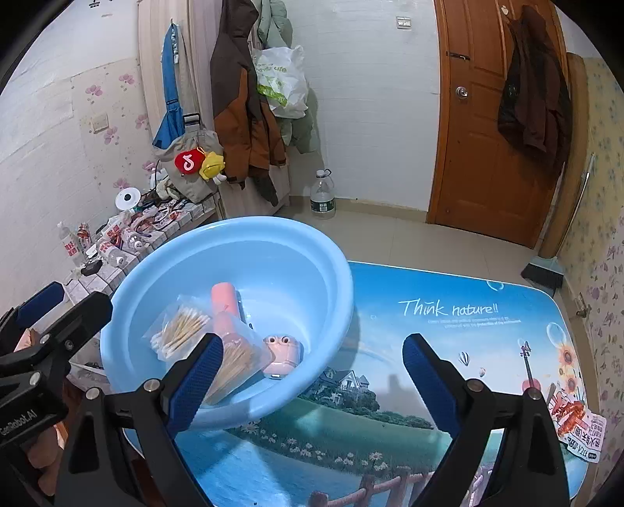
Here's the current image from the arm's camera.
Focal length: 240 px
- Which one's further back, point (115, 229) or point (157, 180)? Answer in JSON.
- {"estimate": "point (157, 180)"}
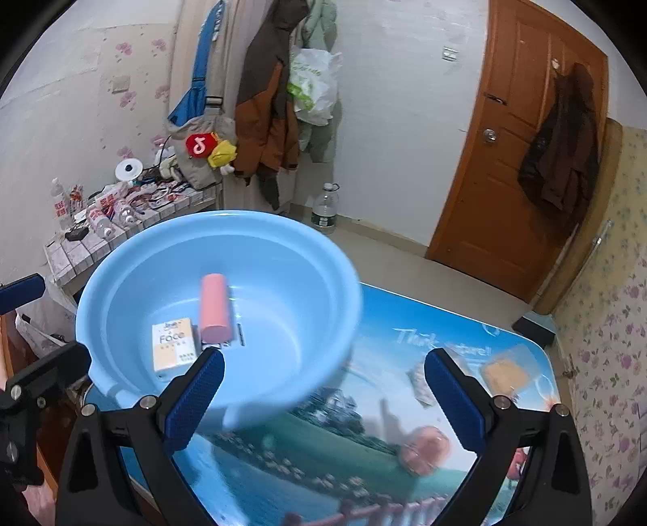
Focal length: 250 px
- Which one's further back, point (477, 303) or point (265, 220)? Answer in JSON.
- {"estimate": "point (477, 303)"}
